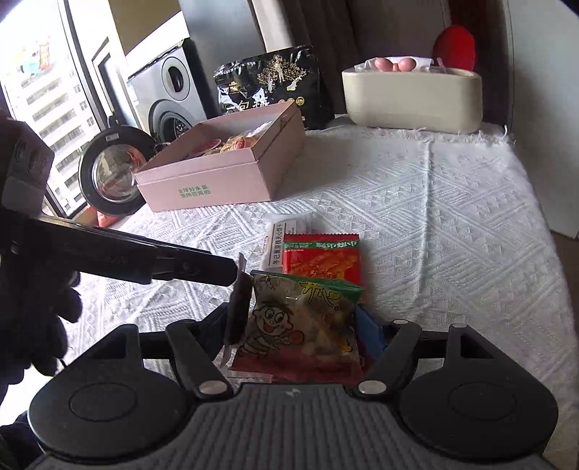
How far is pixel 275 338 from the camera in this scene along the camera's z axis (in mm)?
119

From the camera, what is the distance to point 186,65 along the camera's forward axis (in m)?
0.721

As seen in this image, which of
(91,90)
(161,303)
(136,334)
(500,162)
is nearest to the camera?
(136,334)

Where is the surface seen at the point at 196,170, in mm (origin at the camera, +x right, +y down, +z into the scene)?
(-113, -88, 296)

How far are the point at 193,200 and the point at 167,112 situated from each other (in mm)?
924

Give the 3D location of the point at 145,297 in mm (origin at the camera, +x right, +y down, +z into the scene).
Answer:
(-145, 52, 234)

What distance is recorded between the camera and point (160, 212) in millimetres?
359

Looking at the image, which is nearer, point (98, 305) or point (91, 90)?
point (98, 305)

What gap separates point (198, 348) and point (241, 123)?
1.464 feet

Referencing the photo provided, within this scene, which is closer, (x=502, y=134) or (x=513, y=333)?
(x=513, y=333)

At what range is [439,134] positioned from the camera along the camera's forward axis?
1.154 ft

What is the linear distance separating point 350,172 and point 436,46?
606 millimetres

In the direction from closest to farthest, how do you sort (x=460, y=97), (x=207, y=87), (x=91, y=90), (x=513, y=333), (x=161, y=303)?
(x=513, y=333), (x=161, y=303), (x=460, y=97), (x=207, y=87), (x=91, y=90)

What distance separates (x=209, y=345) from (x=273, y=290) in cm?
4.0

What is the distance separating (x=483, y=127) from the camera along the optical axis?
0.341 meters

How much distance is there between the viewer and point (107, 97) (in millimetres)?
1325

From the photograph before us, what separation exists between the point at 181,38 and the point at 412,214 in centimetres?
98.2

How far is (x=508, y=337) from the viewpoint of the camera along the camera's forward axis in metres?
0.128

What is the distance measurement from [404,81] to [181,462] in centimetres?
45.5

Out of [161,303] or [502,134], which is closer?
[161,303]

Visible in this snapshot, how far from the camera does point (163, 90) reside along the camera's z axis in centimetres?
87.6

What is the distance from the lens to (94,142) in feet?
3.304

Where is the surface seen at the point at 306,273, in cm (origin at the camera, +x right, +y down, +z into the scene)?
(1.0, 2.0, 19.4)
